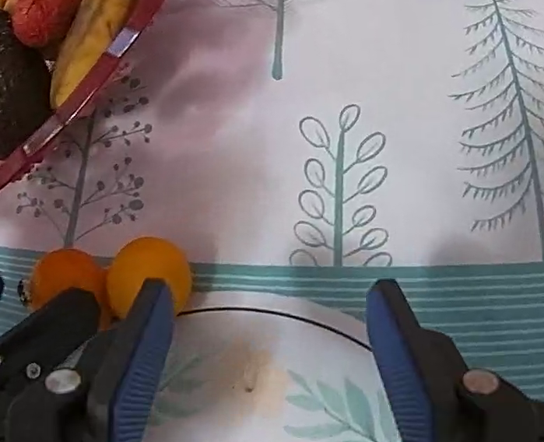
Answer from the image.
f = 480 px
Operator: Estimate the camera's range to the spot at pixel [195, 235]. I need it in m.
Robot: 0.199 m
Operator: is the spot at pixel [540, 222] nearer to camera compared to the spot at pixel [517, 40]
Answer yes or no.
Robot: Yes
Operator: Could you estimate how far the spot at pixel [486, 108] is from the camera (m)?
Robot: 0.182 m
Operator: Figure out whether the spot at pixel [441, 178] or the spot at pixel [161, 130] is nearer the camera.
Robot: The spot at pixel [441, 178]
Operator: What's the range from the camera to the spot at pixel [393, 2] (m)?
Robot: 0.212 m
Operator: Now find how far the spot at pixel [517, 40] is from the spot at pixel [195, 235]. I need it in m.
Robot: 0.171 m
